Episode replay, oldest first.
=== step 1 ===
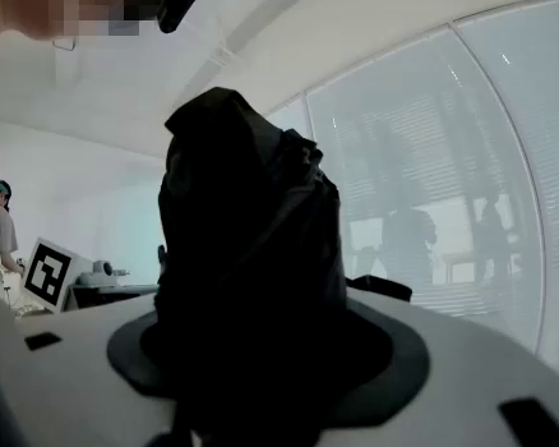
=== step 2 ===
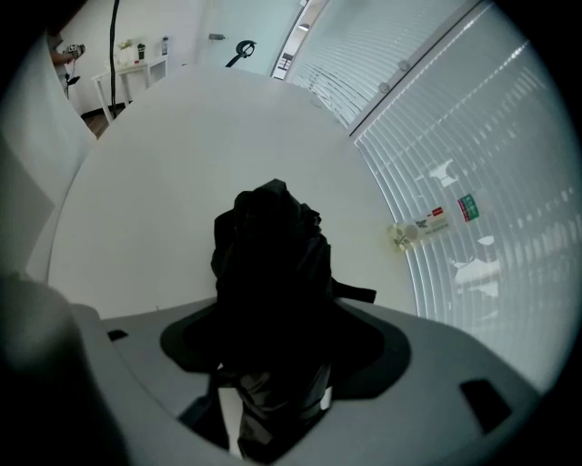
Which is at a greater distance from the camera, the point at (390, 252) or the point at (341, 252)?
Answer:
The point at (390, 252)
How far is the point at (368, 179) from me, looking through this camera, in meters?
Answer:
Around 0.32 m
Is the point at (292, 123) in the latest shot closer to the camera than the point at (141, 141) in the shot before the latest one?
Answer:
Yes
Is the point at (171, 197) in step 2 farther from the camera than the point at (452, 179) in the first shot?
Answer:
No
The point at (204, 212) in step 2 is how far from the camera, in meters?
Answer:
Around 0.15 m
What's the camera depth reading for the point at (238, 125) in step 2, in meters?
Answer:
Around 0.24 m
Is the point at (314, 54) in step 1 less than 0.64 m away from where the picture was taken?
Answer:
No
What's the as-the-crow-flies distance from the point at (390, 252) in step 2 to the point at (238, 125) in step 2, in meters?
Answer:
Around 0.42 m
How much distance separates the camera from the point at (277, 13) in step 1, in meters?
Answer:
Around 1.38 m
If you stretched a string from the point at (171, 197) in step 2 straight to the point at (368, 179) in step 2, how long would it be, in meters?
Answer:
Around 0.41 m
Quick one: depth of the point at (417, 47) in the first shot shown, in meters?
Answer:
Around 0.73 m
